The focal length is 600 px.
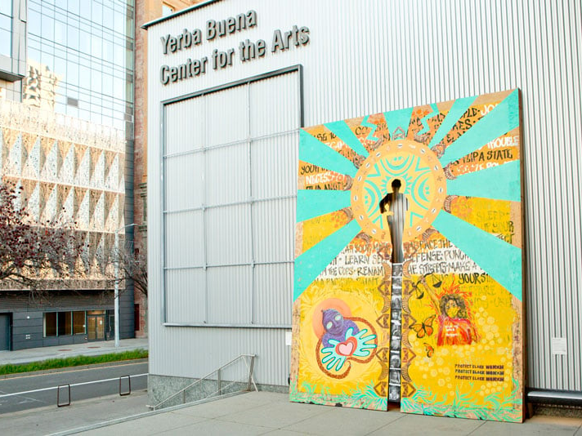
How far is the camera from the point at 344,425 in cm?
1222

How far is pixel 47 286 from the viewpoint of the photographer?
43725mm

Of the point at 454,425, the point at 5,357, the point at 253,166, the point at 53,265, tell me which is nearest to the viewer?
the point at 454,425

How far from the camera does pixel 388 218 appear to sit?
14741 mm

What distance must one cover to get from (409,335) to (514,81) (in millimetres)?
6220

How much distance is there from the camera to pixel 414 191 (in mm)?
14281

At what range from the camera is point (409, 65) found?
50.2 feet

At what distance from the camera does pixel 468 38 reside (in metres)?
14.3

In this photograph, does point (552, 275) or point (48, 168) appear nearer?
point (552, 275)

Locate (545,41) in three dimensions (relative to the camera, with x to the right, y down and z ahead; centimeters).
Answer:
(561, -390, 1324)

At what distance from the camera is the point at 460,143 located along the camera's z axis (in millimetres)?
13771

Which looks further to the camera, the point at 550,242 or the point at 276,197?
the point at 276,197

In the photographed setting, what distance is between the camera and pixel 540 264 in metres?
12.8

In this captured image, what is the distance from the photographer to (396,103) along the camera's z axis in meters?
15.4

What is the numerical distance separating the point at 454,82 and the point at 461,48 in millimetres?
813

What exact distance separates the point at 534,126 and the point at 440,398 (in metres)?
6.24

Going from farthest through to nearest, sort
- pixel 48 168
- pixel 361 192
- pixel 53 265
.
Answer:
pixel 48 168 → pixel 53 265 → pixel 361 192

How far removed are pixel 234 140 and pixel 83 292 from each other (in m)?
36.2

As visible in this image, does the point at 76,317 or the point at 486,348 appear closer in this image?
the point at 486,348

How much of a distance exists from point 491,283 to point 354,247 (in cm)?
354

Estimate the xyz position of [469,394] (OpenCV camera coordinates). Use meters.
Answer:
(3.69, 3.66, 12.45)

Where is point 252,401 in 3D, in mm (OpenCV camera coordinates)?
(-976, 4714, 15527)

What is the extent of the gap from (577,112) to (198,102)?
1168cm
